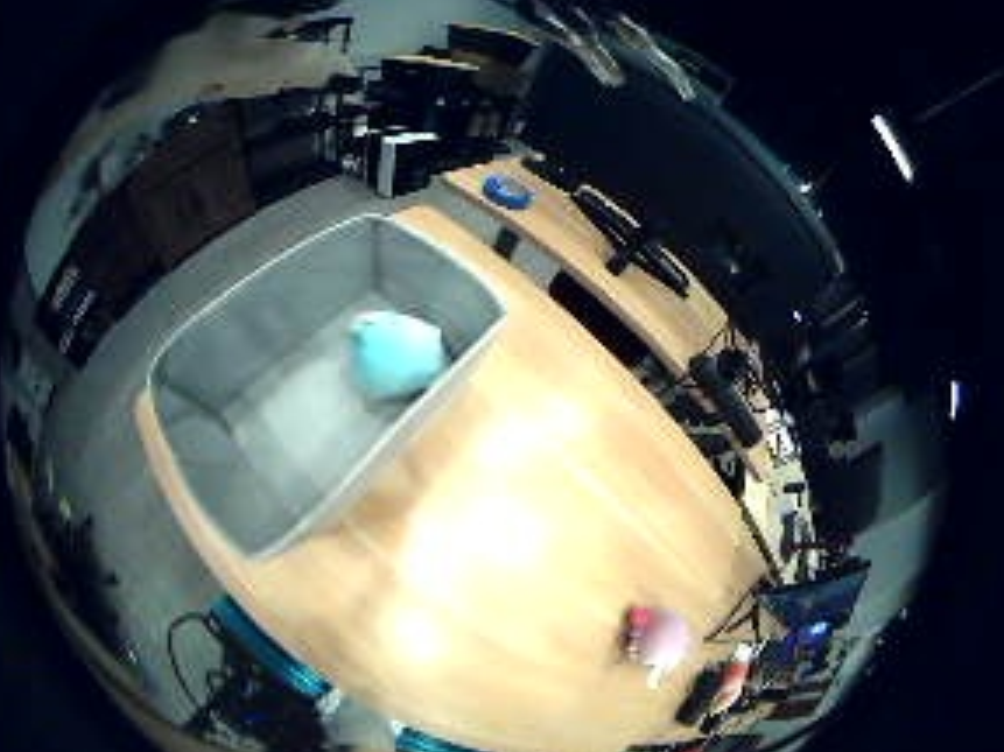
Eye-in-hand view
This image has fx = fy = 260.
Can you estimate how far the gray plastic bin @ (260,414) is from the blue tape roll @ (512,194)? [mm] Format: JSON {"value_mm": 670}
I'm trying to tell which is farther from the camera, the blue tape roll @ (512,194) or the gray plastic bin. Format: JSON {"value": "blue tape roll"}
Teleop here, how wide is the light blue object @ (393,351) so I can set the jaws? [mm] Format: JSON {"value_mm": 109}
